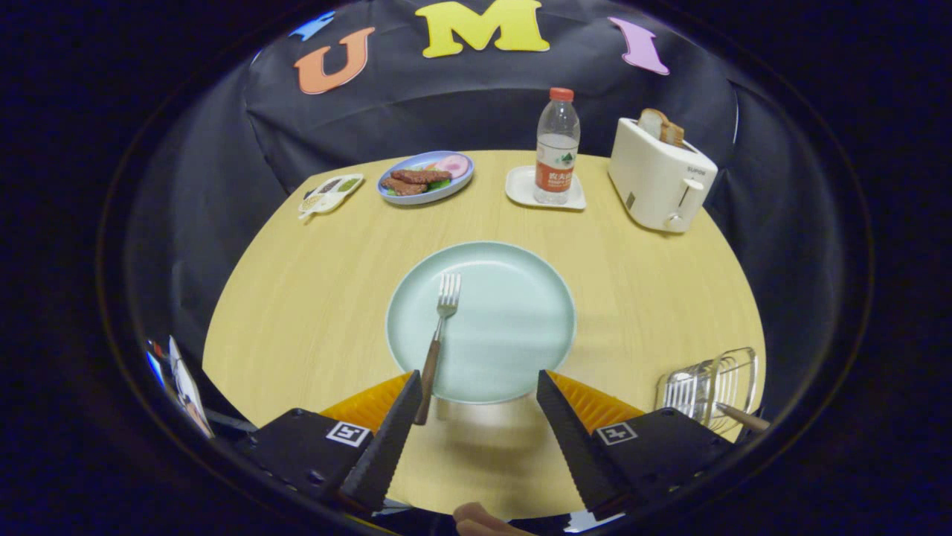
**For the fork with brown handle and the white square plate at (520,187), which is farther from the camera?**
the white square plate

